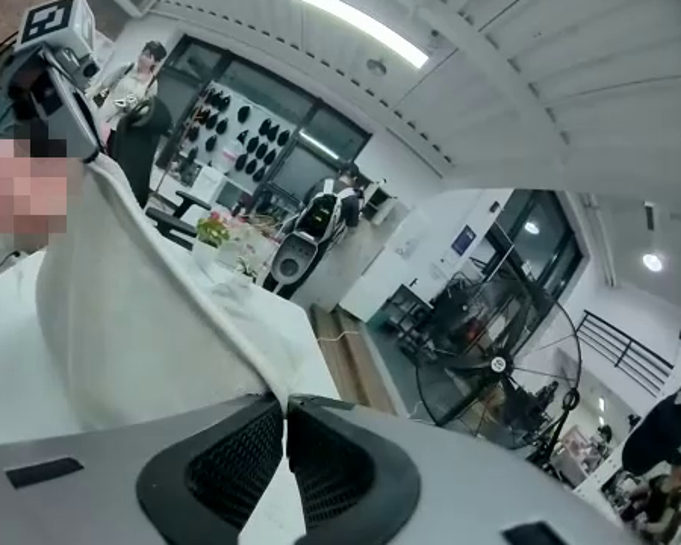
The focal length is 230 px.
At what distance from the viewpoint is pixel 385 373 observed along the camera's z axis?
7.372ft

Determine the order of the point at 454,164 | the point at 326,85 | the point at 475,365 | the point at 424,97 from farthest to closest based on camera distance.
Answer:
the point at 454,164 > the point at 326,85 > the point at 424,97 > the point at 475,365

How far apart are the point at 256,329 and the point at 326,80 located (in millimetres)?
3474

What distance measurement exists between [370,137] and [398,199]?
113.2cm

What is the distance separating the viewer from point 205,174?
2463 millimetres

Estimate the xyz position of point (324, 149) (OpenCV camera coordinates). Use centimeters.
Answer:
(-17.9, -187.2, 326.9)

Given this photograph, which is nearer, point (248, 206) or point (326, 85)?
point (326, 85)

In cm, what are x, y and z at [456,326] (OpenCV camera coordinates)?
(215.8, 95.4, 411.2)

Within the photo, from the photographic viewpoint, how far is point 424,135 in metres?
2.97

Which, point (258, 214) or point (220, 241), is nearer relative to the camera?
point (220, 241)

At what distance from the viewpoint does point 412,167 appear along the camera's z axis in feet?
10.47

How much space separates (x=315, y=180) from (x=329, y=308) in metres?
1.91

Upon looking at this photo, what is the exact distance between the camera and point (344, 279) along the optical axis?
10.011 feet

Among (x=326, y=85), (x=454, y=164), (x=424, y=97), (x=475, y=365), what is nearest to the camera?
(x=475, y=365)

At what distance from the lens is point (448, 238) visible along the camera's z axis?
3.60 m

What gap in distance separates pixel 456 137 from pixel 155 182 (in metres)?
4.27

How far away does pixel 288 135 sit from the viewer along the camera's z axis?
3.10 m

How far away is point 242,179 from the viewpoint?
3136 mm

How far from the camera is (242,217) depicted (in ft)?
9.77

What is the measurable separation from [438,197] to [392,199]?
1012 millimetres

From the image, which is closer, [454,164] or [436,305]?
[454,164]

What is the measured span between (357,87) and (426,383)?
3.98 m

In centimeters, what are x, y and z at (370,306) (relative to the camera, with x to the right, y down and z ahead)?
(41.3, 46.6, 318.4)
